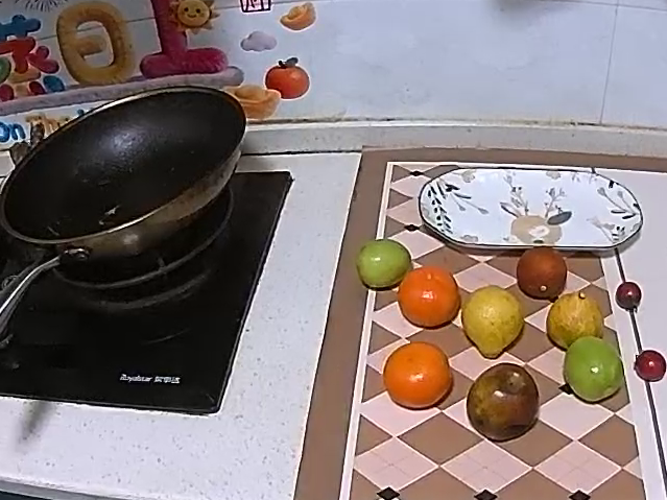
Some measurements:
The oval patterned plate at <475, 206> is the target; the vertical direction the orange at <418, 375> needs to travel in the image is up.
the way the oval patterned plate at <475, 206> has to move sideways to be horizontally centred in the shot: left.
